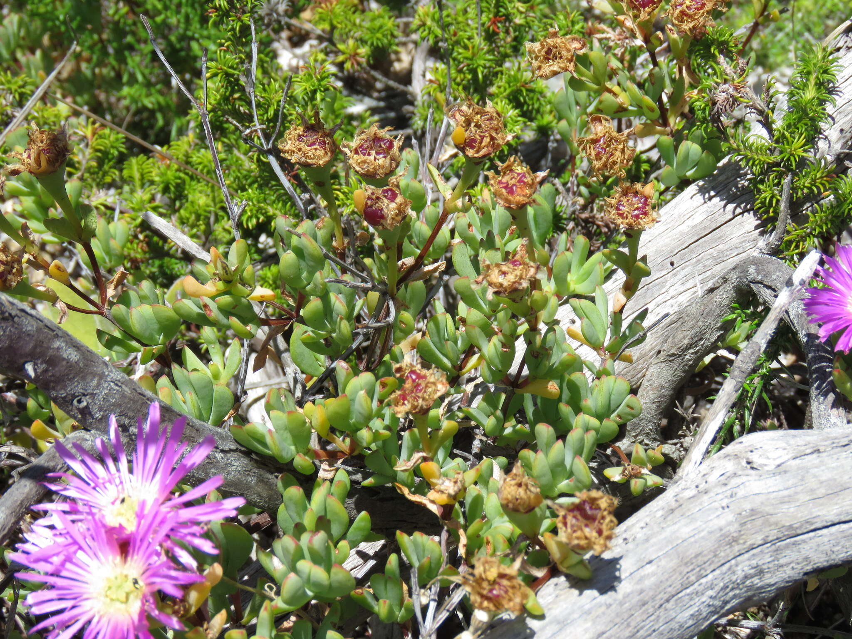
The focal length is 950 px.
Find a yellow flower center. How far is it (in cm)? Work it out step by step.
Location: (117, 589)
Edges: (107, 616), (126, 563)
Size in pixels = √((126 - 107)² + (616 - 563)²) = 56 px
True size ≈ 1.2 cm
Distance = focal length · true size / size in pixels = 950 · 1.2 / 56 = 20.4 cm
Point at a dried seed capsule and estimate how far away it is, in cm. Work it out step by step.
Location: (588, 521)
Edges: (568, 544), (610, 496)
Size in pixels = √((610 - 568)² + (544 - 496)²) = 64 px
True size ≈ 1.4 cm
Distance = focal length · true size / size in pixels = 950 · 1.4 / 64 = 20.8 cm
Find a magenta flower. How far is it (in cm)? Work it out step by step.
Location: (141, 486)
Edges: (51, 474), (243, 502)
Size in pixels = √((243 - 51)² + (502 - 474)²) = 194 px
True size ≈ 4.5 cm
Distance = focal length · true size / size in pixels = 950 · 4.5 / 194 = 22.0 cm
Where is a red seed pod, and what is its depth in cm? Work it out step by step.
Location: (555, 54)
Edges: (530, 63), (585, 42)
Size in pixels = √((585 - 530)² + (63 - 42)²) = 59 px
True size ≈ 1.8 cm
Distance = focal length · true size / size in pixels = 950 · 1.8 / 59 = 29.0 cm
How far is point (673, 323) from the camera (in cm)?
30.1
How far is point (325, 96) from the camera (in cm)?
34.9
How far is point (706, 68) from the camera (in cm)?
32.6
